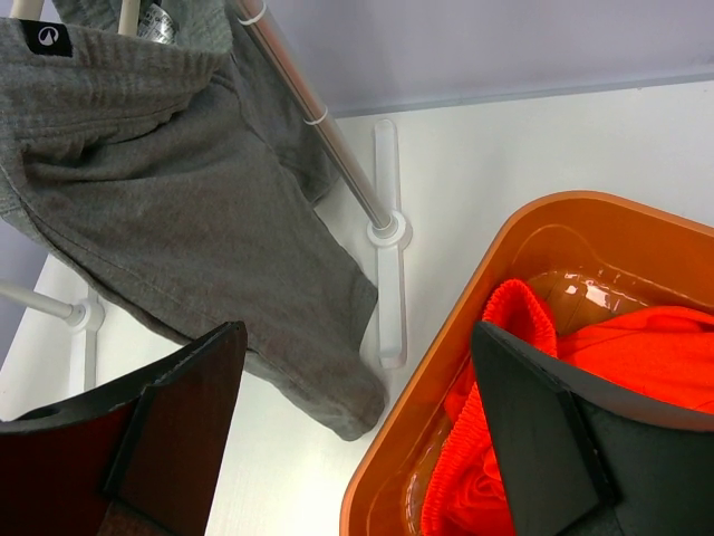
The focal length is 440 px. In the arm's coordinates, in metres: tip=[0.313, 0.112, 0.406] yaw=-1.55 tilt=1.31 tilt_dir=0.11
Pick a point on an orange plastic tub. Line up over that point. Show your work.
Orange plastic tub: at (604, 256)
Spot straight below the gripper: (453, 419)
Gap right in the image ≈ 0.162 m
Gap up in the image ≈ 0.156 m
Image right, in the arm's axes = (cos(yaw), sin(yaw)) = (cos(-1.55), sin(-1.55)) = (0.021, -1.000)
Image up, in the arm's axes = (-sin(yaw), cos(yaw)) = (1.000, 0.021)
Move = gap right · image right + gap up · image up = 0.162 · (0.021, -1.000) + 0.156 · (1.000, 0.021) = (0.159, -0.159) m
New position = tip + move = (0.313, 0.112) + (0.159, -0.159) = (0.472, -0.047) m
Distance to move = √(0.159² + (-0.159)²) = 0.225 m
Already lined up (within 0.02 m)? 0.225 ≥ 0.02, so no
